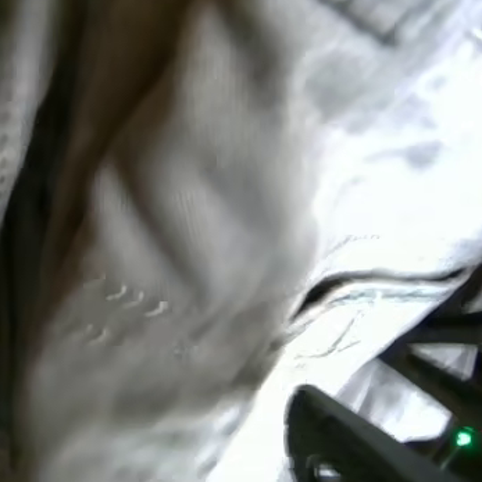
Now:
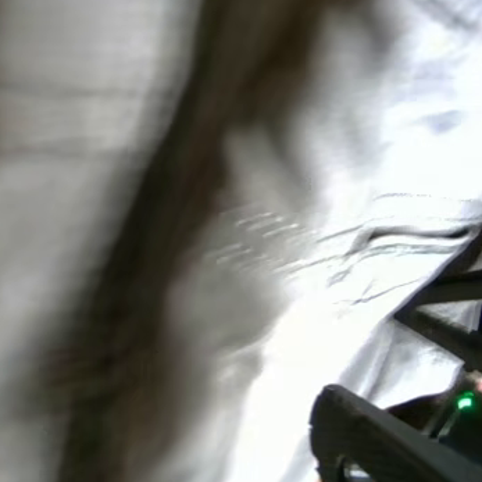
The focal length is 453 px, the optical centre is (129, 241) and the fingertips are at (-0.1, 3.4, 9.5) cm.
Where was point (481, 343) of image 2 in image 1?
[473, 394]
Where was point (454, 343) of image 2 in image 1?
[443, 391]
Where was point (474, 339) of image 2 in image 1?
[466, 388]
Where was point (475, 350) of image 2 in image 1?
[464, 401]
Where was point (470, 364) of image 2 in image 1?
[457, 415]
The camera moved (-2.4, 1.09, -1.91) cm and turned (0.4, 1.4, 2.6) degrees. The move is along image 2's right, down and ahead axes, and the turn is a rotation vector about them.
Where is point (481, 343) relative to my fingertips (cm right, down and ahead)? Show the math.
In image 1: (473, 394)
Lens distortion: small
With the camera's turn undone = (473, 394) rotated by (-0.4, -1.4, -2.6) degrees = (463, 379)
Parallax in y = 379 - 343 = 36 px
Pixels from centre = 379 - 241 = 138 px
Depth = (focal length · move down - pixels from centre · move ahead) / parallax = (453 · 1.09 - 138 · (-1.91)) / 36 = (493.77 - (-263.58)) / 36 = 757.35 / 36 = 21.0 cm
Right of the camera ≈ 16.5 cm
Down from the camera ≈ 4.8 cm
From the fingertips = (right, down, depth) - fingertips = (16.5, 4.8, 21.0) - (-0.1, 3.4, 9.5) = (16.6, 1.4, 11.5) cm
If I closed now, would that point be between the fingertips? no
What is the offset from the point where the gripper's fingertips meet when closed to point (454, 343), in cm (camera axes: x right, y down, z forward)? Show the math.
In image 1: (443, 391)
Lens distortion: small
With the camera's turn undone = (443, 391) rotated by (-0.4, -1.4, -2.6) degrees = (434, 378)
Parallax in y = 378 - 343 = 35 px
Pixels from centre = 378 - 241 = 137 px
Depth = (focal length · move down - pixels from centre · move ahead) / parallax = (453 · 1.09 - 137 · (-1.91)) / 35 = (493.77 - (-261.67)) / 35 = 755.44 / 35 = 21.6 cm
Right of the camera ≈ 15.8 cm
Down from the camera ≈ 4.9 cm
From the fingertips = (right, down, depth) - fingertips = (15.8, 4.9, 21.6) - (-0.1, 3.4, 9.5) = (15.9, 1.5, 12.1) cm
If I closed now, would that point be between the fingertips? no
